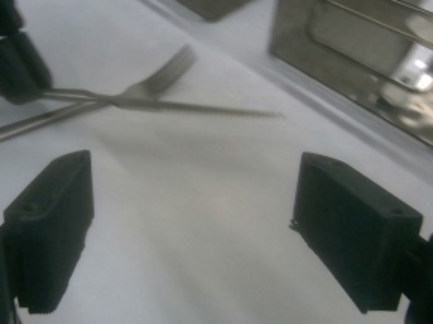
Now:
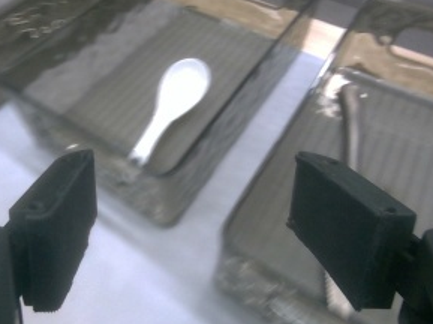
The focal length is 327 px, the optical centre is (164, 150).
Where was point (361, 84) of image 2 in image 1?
out of view
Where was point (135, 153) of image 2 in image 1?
[405, 71]
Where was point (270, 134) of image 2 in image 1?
out of view
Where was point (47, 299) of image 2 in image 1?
on the gripper
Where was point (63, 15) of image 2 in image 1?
out of view
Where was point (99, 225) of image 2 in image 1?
[358, 140]
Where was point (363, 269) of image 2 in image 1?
on the gripper
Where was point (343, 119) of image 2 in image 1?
out of view
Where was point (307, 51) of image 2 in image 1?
out of view
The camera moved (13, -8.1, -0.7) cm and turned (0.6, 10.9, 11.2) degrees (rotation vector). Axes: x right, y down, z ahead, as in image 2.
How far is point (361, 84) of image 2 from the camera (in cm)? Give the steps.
Same point in image 1: out of view, so can't triangulate
Estimated depth ≈ 31.6 cm
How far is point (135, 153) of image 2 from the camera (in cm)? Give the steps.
Same point in image 1: (405, 71)
Lens distortion: small
Without the rotation = (405, 71) rotated by (-0.6, -10.9, -11.2) degrees = (303, 48)
Disparity in x = 303 - 135 = 168 px
Pixels from centre = 303 - 164 = 139 px
Depth = (focal length * move right - pixels from centre * move ahead) / disparity = (327 * 13 - 139 * (-0.7)) / 168 = (4251 - (-97.3)) / 168 = 4348.3 / 168 = 25.9 cm
